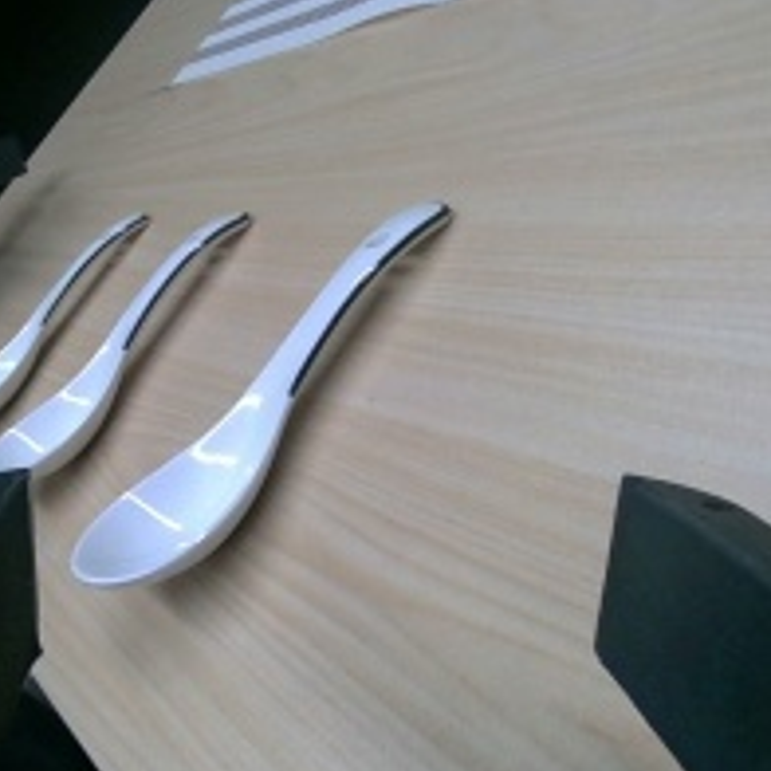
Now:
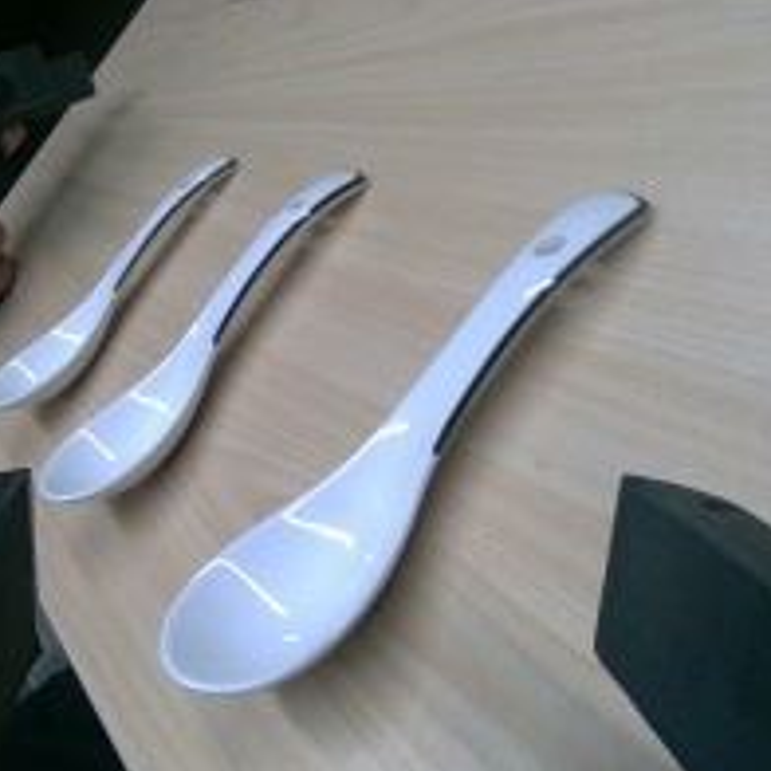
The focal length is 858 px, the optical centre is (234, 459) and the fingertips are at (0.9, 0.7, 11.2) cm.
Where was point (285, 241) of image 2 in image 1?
[182, 268]
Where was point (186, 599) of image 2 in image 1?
[96, 527]
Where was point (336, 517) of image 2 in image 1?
[217, 452]
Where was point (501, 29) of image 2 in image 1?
[354, 100]
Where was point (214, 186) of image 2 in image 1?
[129, 238]
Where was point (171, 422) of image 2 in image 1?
[89, 413]
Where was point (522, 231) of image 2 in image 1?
[360, 238]
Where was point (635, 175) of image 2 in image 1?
[445, 191]
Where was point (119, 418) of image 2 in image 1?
[45, 417]
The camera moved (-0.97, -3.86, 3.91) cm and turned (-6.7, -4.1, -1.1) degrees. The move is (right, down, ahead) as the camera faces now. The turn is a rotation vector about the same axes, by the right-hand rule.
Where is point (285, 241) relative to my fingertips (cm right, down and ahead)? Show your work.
Same point in image 1: (182, 268)
Lens distortion: small
Corrected for the turn = (182, 268) rotated by (6.7, 4.1, 1.1) degrees = (248, 159)
Shift in y = 159 - 241 = -82 px
Pixels from centre = 159 - 459 = -300 px
Depth = (focal length * move down - pixels from centre * move ahead) / shift = (858 * (-3.86) - (-300) * 3.91) / (-82) = (-3311.88 - (-1173)) / (-82) = -2138.88 / (-82) = 26.1 cm
Right of the camera = (x - centre x) * depth / focal length = (285 - 234) * 26.1 / 858 = 1.6 cm
Down from the camera = (y - centre y) * depth / focal length = (241 - 459) * 26.1 / 858 = -6.6 cm
From the fingertips = (right, down, depth) - fingertips = (1.6, -6.6, 26.1) - (0.9, 0.7, 11.2) = (0.7, -7.3, 14.9) cm
Would the fingertips close on that exact spot? no
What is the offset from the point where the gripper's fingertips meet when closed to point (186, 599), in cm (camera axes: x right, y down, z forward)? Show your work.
Same point in image 1: (96, 527)
Lens distortion: small
Corrected for the turn = (96, 527) rotated by (6.7, 4.1, 1.1) degrees = (158, 424)
Shift in y = 424 - 599 = -175 px
Pixels from centre = 424 - 459 = -35 px
Depth = (focal length * move down - pixels from centre * move ahead) / shift = (858 * (-3.86) - (-35) * 3.91) / (-175) = (-3311.88 - (-136.85)) / (-175) = -3175.03 / (-175) = 18.1 cm
Right of the camera = (x - centre x) * depth / focal length = (186 - 234) * 18.1 / 858 = -1.0 cm
Down from the camera = (y - centre y) * depth / focal length = (599 - 459) * 18.1 / 858 = 3.0 cm
From the fingertips = (right, down, depth) - fingertips = (-1.0, 3.0, 18.1) - (0.9, 0.7, 11.2) = (-1.9, 2.3, 6.9) cm
Would the fingertips close on that exact spot? no
